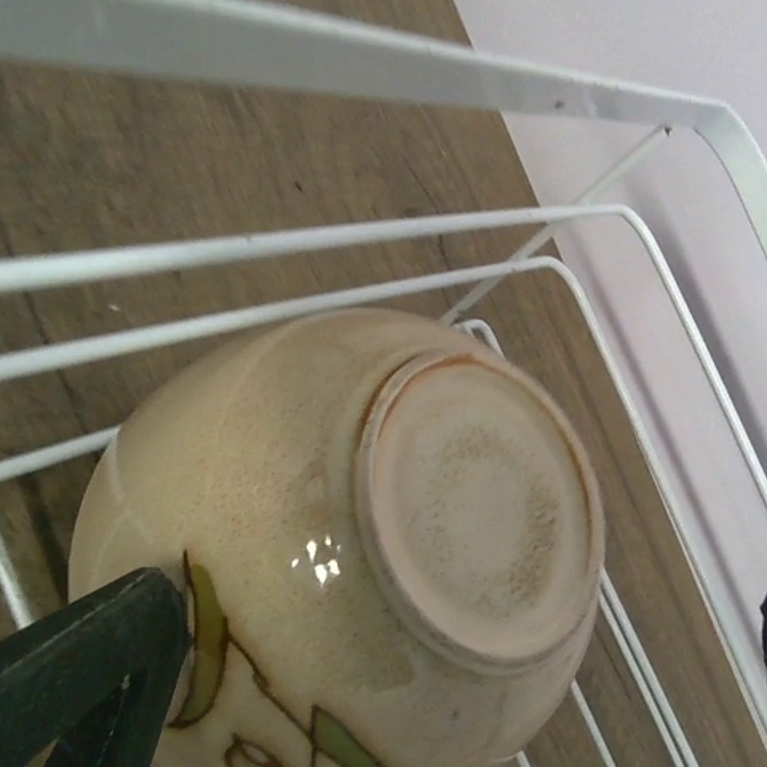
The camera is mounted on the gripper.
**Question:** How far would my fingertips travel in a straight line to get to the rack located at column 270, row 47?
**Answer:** About 7.9 centimeters

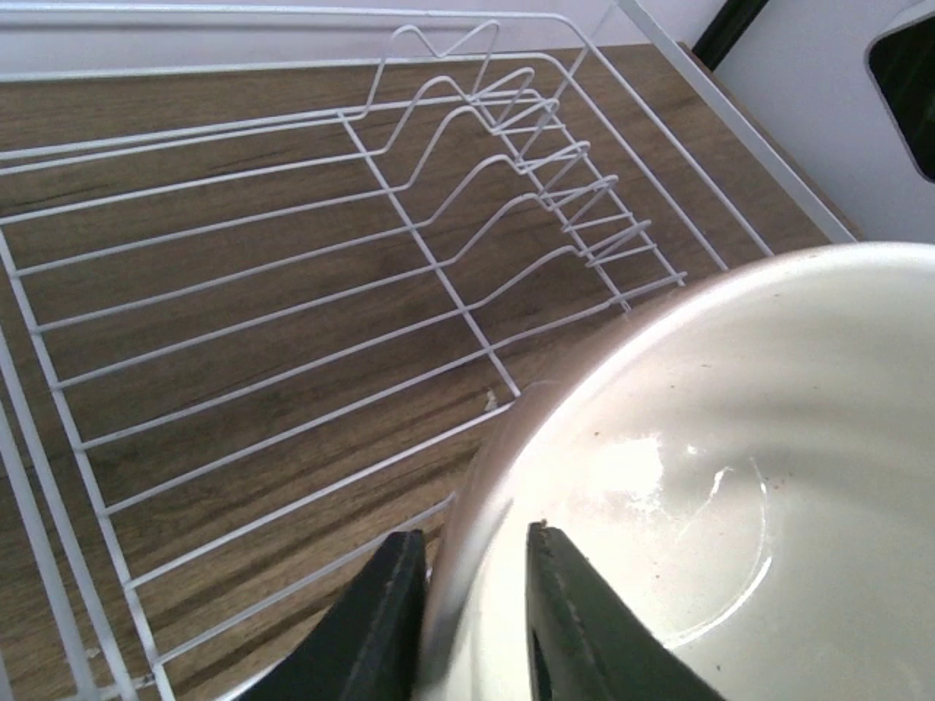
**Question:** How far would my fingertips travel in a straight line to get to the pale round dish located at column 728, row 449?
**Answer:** About 7.8 centimeters

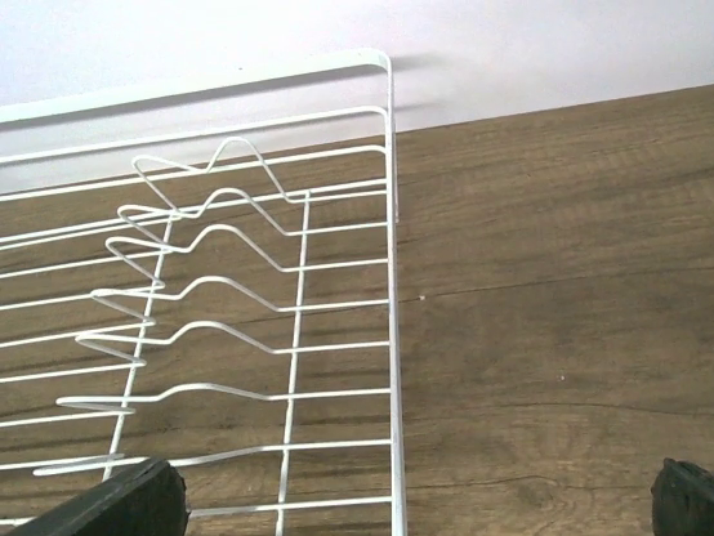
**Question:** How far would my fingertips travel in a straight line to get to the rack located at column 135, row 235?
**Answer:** About 39.3 centimeters

